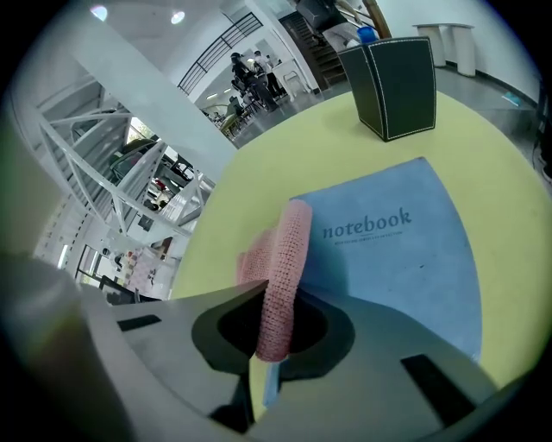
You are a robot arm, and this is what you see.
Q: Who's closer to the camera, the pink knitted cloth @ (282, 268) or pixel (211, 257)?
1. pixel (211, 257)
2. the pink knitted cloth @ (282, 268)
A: 2
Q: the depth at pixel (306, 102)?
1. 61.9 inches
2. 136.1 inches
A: 1
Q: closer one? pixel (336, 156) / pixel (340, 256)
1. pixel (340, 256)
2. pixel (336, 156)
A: 1
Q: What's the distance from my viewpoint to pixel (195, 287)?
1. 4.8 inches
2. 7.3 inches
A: 2
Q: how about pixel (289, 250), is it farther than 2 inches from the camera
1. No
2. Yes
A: 2
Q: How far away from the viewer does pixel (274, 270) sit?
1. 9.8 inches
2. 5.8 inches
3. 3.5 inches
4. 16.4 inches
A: 3
